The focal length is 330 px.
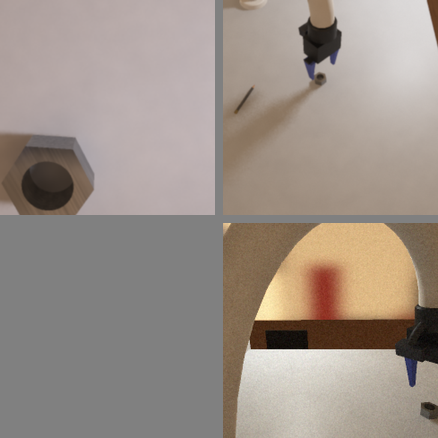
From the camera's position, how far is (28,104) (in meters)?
0.139

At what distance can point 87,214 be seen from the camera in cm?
15.0

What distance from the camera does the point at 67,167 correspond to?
127mm

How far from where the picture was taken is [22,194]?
0.129 metres

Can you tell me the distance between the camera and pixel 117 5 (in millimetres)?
133

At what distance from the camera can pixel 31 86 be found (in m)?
0.138

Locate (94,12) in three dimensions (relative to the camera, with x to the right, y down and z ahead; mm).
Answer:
(-5, -38, 134)

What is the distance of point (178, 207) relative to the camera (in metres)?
0.151

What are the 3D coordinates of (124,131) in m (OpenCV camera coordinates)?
(0.007, 0.010, 0.143)

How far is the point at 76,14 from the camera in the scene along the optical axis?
0.438ft

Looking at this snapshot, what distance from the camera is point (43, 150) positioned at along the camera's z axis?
0.126 metres

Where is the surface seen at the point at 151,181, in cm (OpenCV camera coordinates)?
(1.9, 3.3, 14.8)
